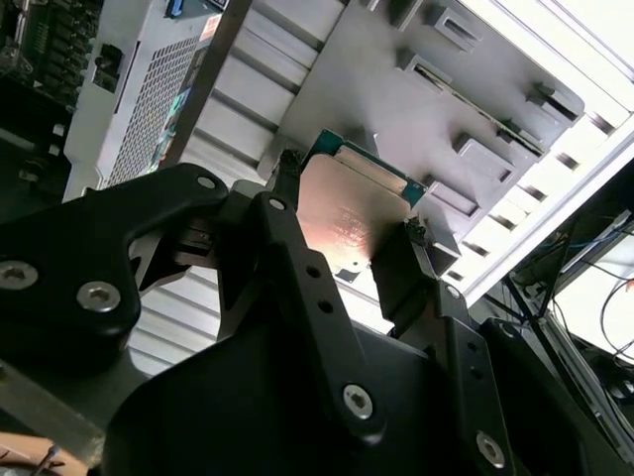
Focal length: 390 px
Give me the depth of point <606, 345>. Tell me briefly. By my estimate, point <606, 345> is 1.504 m from the camera.
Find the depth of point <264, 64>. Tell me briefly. The z-distance from the camera to point <264, 64> is 0.328 m.
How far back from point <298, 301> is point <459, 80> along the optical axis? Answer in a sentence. Along the optical axis, point <459, 80> lies beyond point <298, 301> by 0.248 m.
